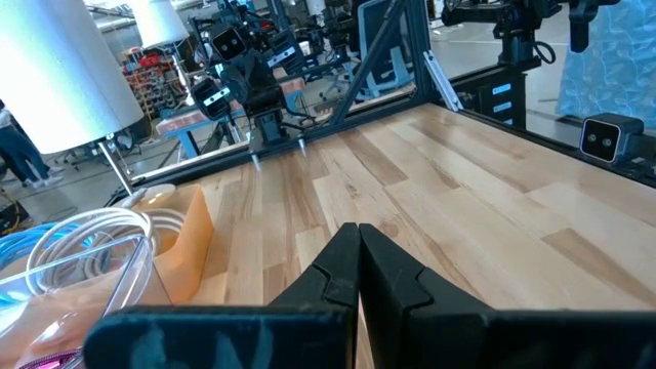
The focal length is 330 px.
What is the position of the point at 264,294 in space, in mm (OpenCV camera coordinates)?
(-69, 114, 351)

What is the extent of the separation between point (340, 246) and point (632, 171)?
42.3 cm

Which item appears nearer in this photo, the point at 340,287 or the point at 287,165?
the point at 340,287

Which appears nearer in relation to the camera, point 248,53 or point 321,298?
point 321,298

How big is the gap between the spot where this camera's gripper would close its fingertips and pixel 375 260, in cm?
3.0

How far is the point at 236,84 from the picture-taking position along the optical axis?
55.0 centimetres

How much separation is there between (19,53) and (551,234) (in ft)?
2.15

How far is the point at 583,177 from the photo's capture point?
37.8 centimetres

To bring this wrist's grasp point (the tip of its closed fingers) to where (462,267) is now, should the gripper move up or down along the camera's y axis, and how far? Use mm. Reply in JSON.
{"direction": "down", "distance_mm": 56}

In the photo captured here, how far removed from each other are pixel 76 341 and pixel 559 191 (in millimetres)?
554

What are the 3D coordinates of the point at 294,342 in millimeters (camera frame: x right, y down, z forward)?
(-4, 16, 35)

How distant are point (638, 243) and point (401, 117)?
0.52 meters

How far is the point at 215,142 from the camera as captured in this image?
2.39 m

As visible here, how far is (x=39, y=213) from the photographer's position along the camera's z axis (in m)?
3.77

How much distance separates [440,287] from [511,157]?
1.521ft

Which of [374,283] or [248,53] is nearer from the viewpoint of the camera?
[374,283]

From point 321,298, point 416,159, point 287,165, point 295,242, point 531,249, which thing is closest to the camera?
point 321,298

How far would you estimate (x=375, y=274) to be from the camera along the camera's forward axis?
0.260 feet

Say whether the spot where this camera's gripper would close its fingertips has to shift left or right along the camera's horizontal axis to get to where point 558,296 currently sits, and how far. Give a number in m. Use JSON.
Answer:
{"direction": "right", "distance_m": 0.168}

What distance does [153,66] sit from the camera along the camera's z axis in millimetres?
4570

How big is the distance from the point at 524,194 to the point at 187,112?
6.263 ft

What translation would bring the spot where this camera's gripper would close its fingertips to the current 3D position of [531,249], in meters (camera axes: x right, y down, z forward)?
(0.177, 0.039, 0.197)

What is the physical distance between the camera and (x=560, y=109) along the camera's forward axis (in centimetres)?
278.9

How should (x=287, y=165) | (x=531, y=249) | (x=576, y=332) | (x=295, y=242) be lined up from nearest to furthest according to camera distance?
1. (x=576, y=332)
2. (x=531, y=249)
3. (x=295, y=242)
4. (x=287, y=165)

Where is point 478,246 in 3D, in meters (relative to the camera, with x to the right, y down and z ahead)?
(0.147, 0.059, 0.329)

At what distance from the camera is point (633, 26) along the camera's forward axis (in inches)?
88.58

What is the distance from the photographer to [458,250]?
0.33 metres
